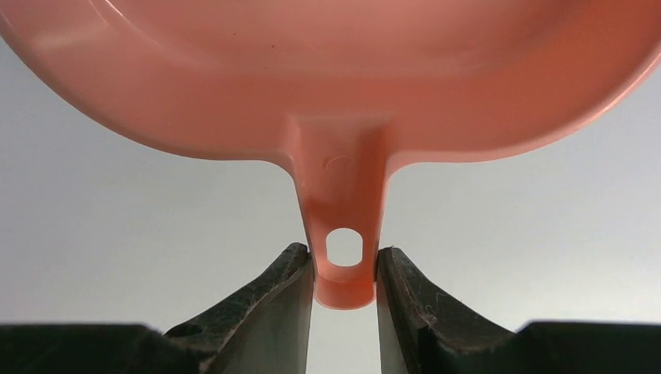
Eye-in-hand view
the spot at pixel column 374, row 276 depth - 129 millimetres
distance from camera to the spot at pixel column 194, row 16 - 112 millimetres
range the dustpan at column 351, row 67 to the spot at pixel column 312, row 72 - 11 millimetres
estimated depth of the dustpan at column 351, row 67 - 117 millimetres
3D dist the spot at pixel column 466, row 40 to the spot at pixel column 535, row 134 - 33 millimetres
